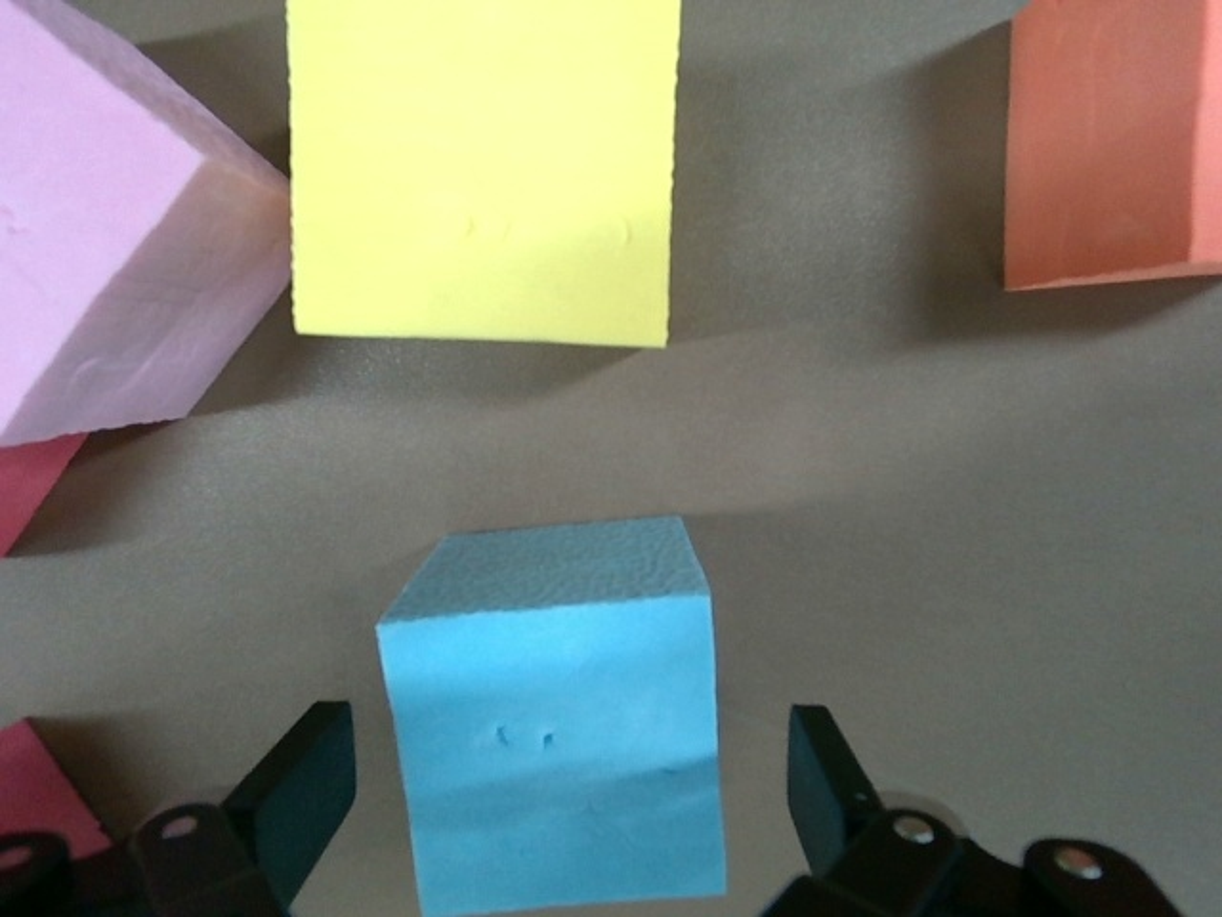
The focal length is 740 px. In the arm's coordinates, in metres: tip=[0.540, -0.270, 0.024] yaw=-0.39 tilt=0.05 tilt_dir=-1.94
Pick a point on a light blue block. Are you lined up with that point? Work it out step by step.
Light blue block: at (554, 717)
Going straight down, the gripper lands at: (570, 746)
Error right in the image ~ 0.000 m
Error up in the image ~ 0.022 m
Image right, in the arm's axes = (cos(yaw), sin(yaw)) = (cos(-0.39), sin(-0.39)) = (0.925, -0.380)
Image up, in the arm's axes = (-sin(yaw), cos(yaw)) = (0.380, 0.925)
Move = error right * image right + error up * image up = 0.000 * (0.925, -0.380) + 0.022 * (0.380, 0.925) = (0.008, 0.020) m
New position = tip + move = (0.540, -0.270) + (0.008, 0.020) = (0.548, -0.250) m
Length of the move = sqrt(0.008**2 + 0.020**2) = 0.022 m
Lined up (within 0.02 m)? 0.022 >= 0.02, so no
